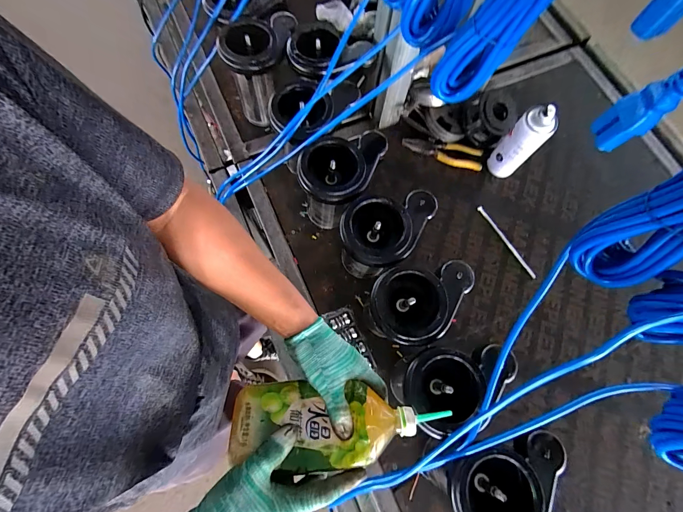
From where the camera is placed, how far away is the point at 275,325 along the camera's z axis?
15.90 inches

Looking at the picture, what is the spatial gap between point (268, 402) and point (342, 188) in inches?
12.96

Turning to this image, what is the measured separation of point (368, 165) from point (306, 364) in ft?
1.097

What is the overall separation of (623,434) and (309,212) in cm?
74.0

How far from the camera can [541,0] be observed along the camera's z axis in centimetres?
27.0

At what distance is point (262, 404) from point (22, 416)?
0.715ft

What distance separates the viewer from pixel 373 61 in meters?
0.628

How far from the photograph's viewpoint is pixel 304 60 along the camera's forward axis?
0.589 meters

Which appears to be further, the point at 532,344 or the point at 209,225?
the point at 532,344

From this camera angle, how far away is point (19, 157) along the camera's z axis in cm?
20.2

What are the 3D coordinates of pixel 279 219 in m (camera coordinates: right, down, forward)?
(-0.137, -0.080, 0.697)

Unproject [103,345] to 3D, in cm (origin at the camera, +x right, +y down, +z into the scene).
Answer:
(-18.7, 7.0, 24.9)

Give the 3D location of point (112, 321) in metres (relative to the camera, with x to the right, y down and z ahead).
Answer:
(-0.181, 0.052, 0.250)

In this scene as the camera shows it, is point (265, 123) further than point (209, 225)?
Yes

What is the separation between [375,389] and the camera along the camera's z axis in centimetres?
40.8

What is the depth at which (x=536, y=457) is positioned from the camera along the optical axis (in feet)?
1.382

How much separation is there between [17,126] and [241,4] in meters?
0.613

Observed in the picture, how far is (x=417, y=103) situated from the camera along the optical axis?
72.8 cm

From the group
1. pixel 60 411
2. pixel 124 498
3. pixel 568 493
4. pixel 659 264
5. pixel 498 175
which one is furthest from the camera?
pixel 498 175

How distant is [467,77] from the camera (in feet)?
1.211

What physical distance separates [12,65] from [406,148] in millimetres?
682

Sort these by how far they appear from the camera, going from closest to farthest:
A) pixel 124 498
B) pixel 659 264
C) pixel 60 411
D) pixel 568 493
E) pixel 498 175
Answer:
pixel 60 411 < pixel 659 264 < pixel 124 498 < pixel 568 493 < pixel 498 175

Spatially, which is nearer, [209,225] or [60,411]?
[60,411]
